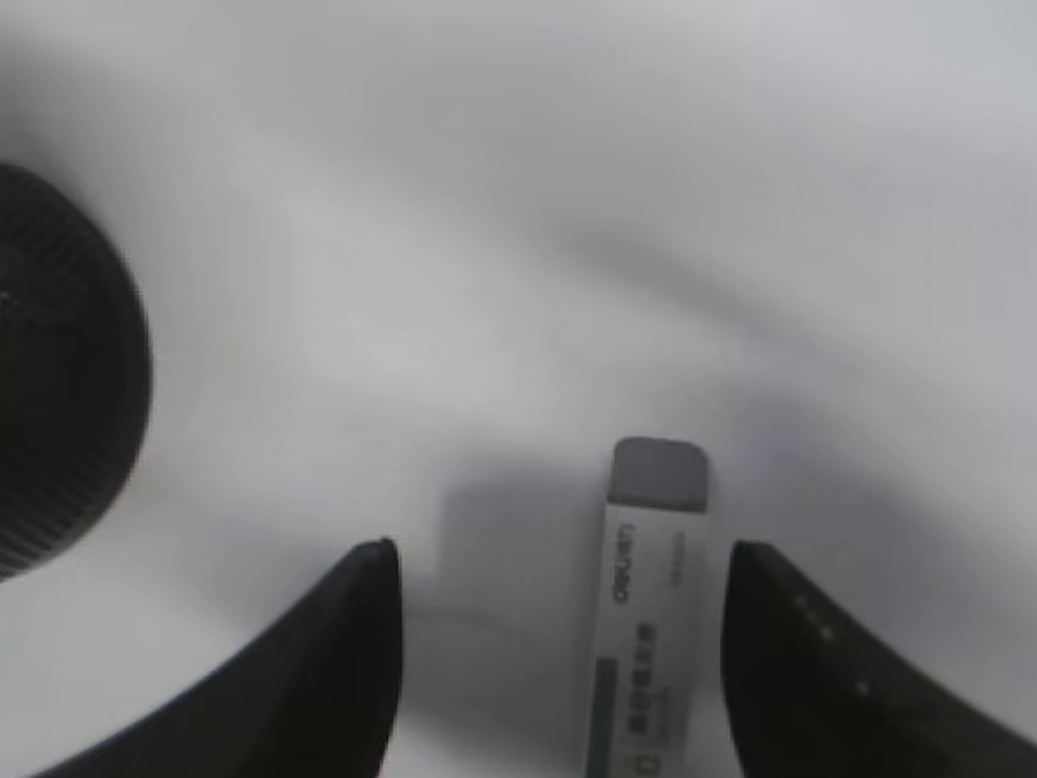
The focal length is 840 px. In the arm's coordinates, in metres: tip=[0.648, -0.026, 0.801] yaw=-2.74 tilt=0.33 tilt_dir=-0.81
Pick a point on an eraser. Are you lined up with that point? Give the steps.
Eraser: at (653, 630)
Going straight down, the gripper lands at: (569, 563)
Offset right in the picture ≈ 0.013 m
Offset up in the picture ≈ -0.008 m
Picture right, in the arm's axes = (cos(yaw), sin(yaw)) = (cos(-2.74), sin(-2.74)) = (-0.920, -0.391)
Picture up, in the arm's axes = (-sin(yaw), cos(yaw)) = (0.391, -0.920)
Move = offset right × picture right + offset up × picture up = 0.013 × (-0.920, -0.391) + (-0.008) × (0.391, -0.920) = (-0.015, 0.002) m
New position = tip + move = (0.648, -0.026) + (-0.015, 0.002) = (0.633, -0.024) m
Length of the move = √((-0.015)² + 0.002²) = 0.015 m
Lined up (within 0.02 m)? 0.015 < 0.02, so yes
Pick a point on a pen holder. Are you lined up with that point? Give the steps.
Pen holder: at (55, 366)
Going straight down, the gripper lands at: (569, 563)
Offset right in the picture ≈ -0.074 m
Offset up in the picture ≈ 0.033 m
Picture right, in the arm's axes = (cos(yaw), sin(yaw)) = (cos(-2.74), sin(-2.74)) = (-0.920, -0.391)
Picture up, in the arm's axes = (-sin(yaw), cos(yaw)) = (0.391, -0.920)
Move = offset right × picture right + offset up × picture up = -0.074 × (-0.920, -0.391) + 0.033 × (0.391, -0.920) = (0.081, -0.001) m
New position = tip + move = (0.648, -0.026) + (0.081, -0.001) = (0.729, -0.027) m
Length of the move = √(0.081² + (-0.001)²) = 0.081 m
Lined up (within 0.02 m)? 0.081 ≥ 0.02, so no
